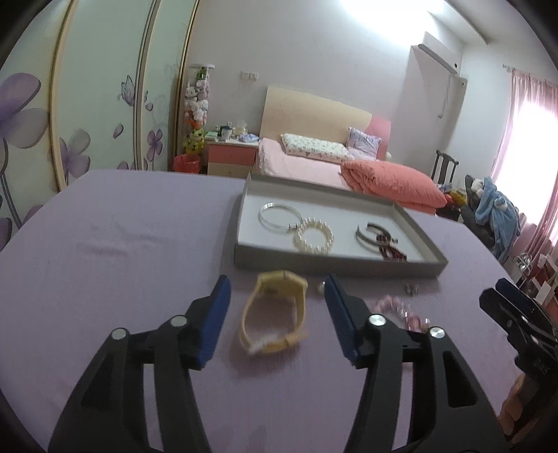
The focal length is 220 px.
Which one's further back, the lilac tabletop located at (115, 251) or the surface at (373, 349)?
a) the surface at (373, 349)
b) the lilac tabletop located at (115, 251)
b)
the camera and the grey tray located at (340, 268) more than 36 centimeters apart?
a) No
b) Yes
a)
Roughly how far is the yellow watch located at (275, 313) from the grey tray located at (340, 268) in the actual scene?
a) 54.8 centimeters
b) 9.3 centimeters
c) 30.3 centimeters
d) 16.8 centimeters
b)
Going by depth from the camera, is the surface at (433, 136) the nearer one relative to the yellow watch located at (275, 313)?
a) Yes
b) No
b)
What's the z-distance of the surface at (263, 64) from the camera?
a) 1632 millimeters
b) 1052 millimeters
a)
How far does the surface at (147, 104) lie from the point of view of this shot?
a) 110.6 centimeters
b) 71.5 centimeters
a)
